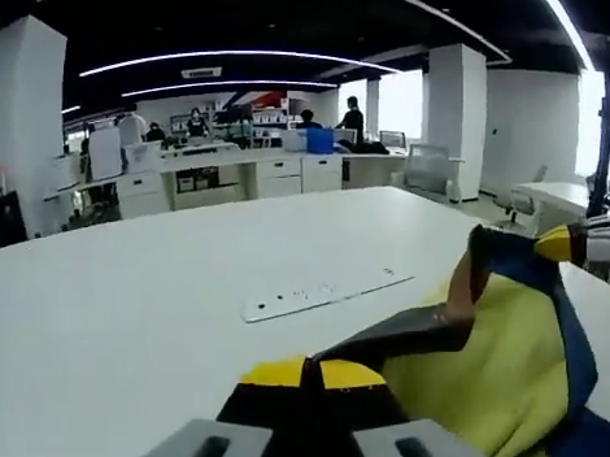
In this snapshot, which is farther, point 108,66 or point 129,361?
point 108,66

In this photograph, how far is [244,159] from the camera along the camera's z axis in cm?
223.2

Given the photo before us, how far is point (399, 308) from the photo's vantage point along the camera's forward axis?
1.209ft

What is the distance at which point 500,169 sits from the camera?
4.043 meters

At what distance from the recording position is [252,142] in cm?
514.2

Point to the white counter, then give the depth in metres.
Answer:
(114,326), 0.313 metres

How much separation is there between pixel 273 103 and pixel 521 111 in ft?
16.537

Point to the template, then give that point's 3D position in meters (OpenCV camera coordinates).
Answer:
(329, 294), at (0.036, 0.099, 0.408)

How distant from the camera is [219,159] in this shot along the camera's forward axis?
2.334m

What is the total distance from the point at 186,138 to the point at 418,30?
181.97 inches

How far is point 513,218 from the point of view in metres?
2.467

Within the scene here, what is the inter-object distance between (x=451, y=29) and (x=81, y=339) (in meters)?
4.797

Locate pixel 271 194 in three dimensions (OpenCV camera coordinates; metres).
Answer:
(-0.275, -0.288, 2.269)

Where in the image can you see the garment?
(501,371)

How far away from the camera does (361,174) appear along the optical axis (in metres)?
3.537

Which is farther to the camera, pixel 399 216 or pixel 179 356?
pixel 399 216

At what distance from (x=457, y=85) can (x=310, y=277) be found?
174.49 inches

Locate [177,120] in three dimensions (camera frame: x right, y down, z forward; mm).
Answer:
(-2757, -2374, 5160)

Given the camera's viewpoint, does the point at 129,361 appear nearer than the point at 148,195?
Yes

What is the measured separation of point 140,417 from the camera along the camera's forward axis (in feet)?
0.624
